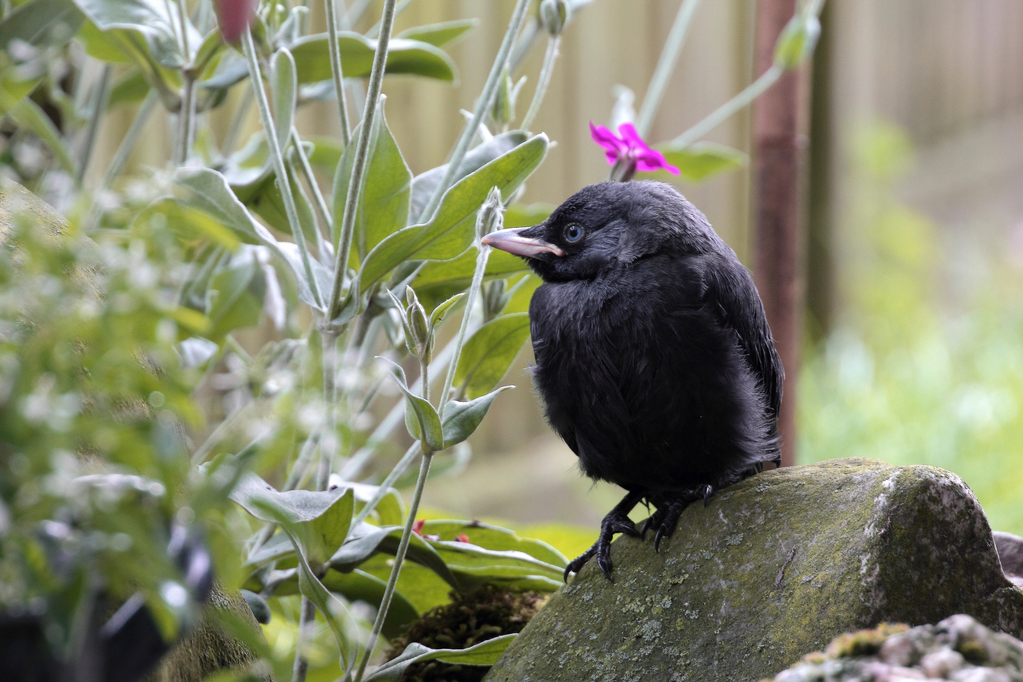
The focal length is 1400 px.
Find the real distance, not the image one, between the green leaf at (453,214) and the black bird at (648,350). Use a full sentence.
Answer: The green leaf at (453,214) and the black bird at (648,350) sit about 12.8 cm from each other.
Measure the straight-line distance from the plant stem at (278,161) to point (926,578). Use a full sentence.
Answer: The Euclidean distance from the plant stem at (278,161) to point (926,578) measures 36.6 cm.
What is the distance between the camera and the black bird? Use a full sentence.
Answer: Relative to the camera, the black bird sits at a depth of 73.1 cm.
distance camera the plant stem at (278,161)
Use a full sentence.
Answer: From where the picture was taken, the plant stem at (278,161) is about 69.9 cm away.
